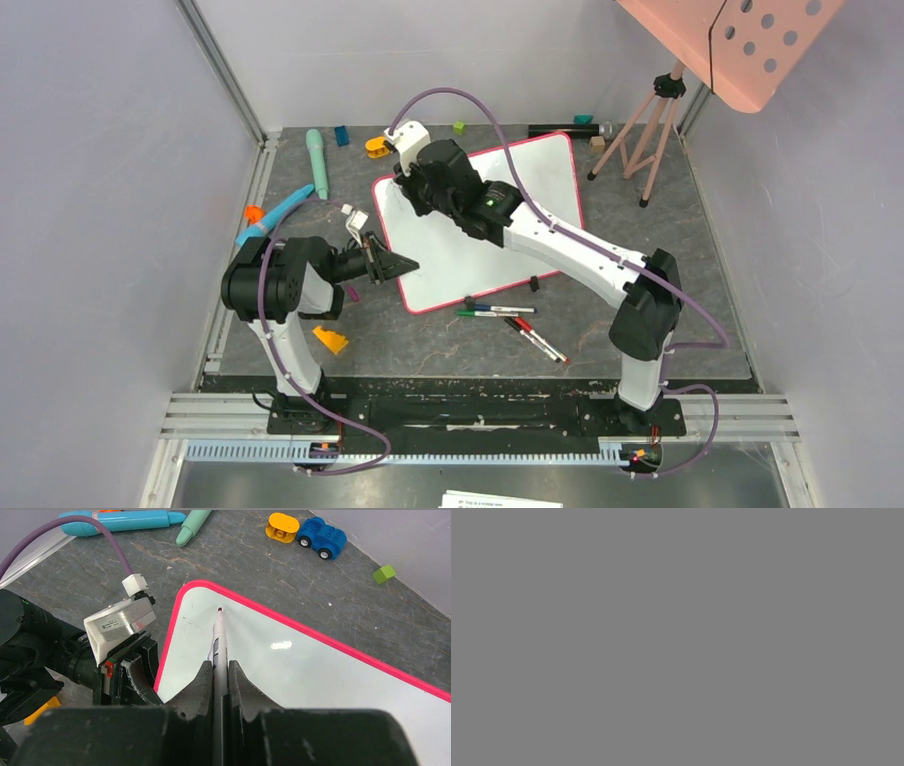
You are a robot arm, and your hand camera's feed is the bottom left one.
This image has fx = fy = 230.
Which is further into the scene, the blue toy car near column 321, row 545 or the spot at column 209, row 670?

The blue toy car near column 321, row 545

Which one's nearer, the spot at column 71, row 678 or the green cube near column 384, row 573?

The spot at column 71, row 678

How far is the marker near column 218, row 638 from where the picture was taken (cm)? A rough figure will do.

16 centimetres

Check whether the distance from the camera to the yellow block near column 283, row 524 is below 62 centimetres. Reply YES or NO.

YES

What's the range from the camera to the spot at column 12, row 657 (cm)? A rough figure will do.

21 centimetres

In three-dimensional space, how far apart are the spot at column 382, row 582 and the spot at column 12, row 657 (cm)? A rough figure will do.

58 centimetres

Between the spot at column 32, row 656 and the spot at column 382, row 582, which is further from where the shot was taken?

The spot at column 382, row 582

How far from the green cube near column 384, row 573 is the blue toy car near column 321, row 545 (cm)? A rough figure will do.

13 centimetres

